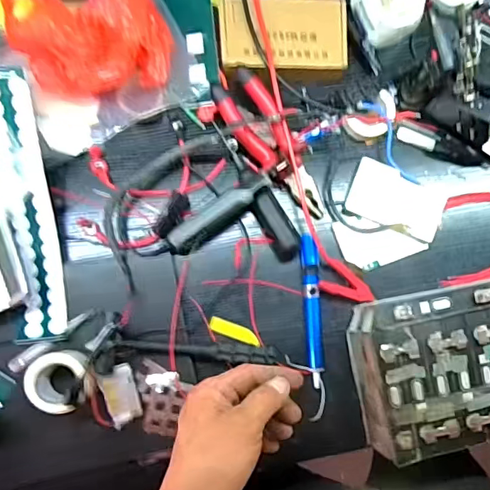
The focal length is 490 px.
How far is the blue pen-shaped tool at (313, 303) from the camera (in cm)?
61.4
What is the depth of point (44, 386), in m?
0.514
